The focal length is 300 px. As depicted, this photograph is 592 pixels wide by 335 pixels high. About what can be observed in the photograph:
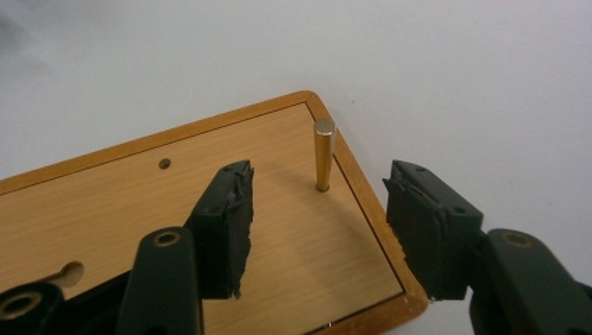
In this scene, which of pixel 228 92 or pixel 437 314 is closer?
pixel 437 314

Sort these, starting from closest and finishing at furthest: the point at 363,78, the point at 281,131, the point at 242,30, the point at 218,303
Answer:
the point at 218,303, the point at 281,131, the point at 363,78, the point at 242,30

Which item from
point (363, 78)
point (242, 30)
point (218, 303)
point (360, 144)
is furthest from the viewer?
point (242, 30)

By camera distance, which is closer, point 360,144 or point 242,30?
point 360,144

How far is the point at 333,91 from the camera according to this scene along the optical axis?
0.20m

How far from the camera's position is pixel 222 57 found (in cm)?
21.9

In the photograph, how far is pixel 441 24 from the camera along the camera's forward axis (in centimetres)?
22.7

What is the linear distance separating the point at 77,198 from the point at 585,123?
27.3 centimetres

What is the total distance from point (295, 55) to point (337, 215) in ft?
0.44

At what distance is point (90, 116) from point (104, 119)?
1.0 cm

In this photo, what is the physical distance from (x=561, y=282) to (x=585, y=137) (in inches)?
6.70

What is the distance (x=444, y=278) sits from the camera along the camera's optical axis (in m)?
0.07

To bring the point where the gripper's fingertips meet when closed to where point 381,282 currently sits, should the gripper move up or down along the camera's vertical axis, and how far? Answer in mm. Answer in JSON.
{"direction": "down", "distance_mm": 38}

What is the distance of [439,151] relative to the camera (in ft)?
0.56

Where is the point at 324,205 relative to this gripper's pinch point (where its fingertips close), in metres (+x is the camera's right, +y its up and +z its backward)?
(0.004, -0.010, -0.020)

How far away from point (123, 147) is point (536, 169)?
216mm

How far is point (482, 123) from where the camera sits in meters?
0.18

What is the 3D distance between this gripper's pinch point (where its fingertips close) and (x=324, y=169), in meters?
0.01

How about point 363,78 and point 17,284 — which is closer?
point 17,284

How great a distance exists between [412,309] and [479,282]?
2.09 inches

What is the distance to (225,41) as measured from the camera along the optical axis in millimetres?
228

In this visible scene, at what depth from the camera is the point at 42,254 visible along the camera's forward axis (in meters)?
0.12

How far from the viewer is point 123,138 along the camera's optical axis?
0.607 ft

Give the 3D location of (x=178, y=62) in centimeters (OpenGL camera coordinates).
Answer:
(-8.5, 7.6, -21.8)

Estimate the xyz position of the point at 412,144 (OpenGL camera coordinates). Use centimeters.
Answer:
(6.7, 1.3, -17.3)

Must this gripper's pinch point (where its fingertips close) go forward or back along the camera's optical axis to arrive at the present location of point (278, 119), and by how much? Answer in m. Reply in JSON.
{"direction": "forward", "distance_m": 0.046}

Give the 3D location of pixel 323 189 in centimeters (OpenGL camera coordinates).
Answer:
(1.2, -1.0, -13.4)
